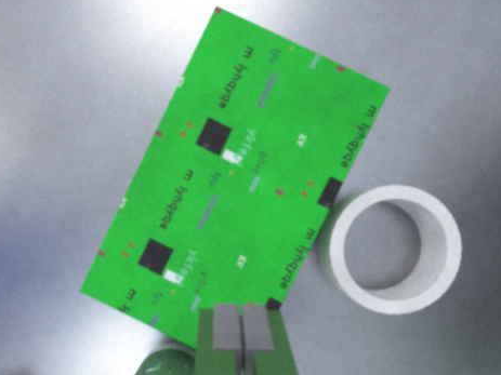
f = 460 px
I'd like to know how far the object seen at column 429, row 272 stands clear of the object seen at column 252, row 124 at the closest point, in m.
0.009 m

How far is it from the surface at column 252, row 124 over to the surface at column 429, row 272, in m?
0.179 m

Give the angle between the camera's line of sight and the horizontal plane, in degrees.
86 deg

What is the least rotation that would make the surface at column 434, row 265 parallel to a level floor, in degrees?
90 deg

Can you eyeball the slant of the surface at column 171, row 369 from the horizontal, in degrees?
90 deg

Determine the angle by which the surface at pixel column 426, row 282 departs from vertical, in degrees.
1 deg

